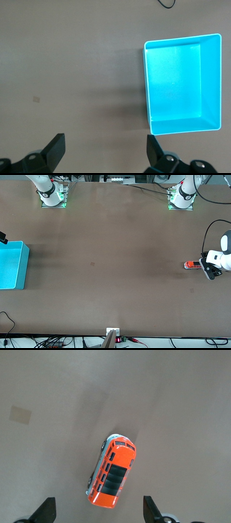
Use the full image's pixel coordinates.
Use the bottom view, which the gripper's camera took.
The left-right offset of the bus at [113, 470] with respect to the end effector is 16 millimetres right.
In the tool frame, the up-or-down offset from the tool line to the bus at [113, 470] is 13 millimetres up.
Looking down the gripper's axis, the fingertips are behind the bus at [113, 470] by 71 millimetres.
